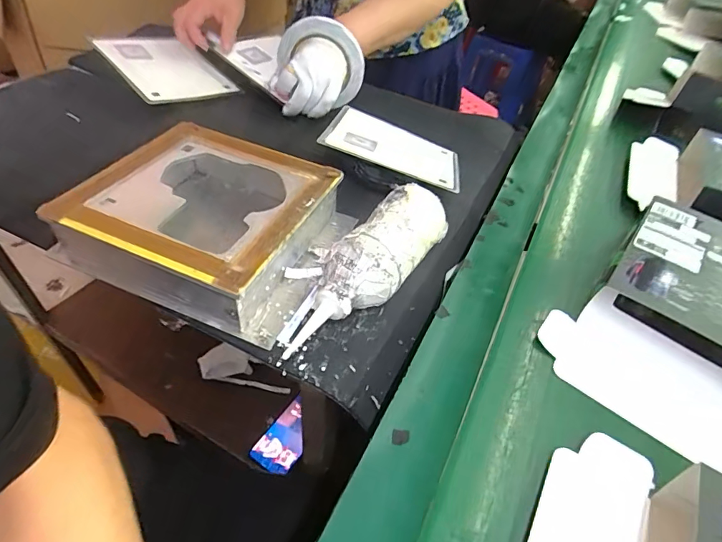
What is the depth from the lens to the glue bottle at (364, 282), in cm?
41.2
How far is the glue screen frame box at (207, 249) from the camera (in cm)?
45.8
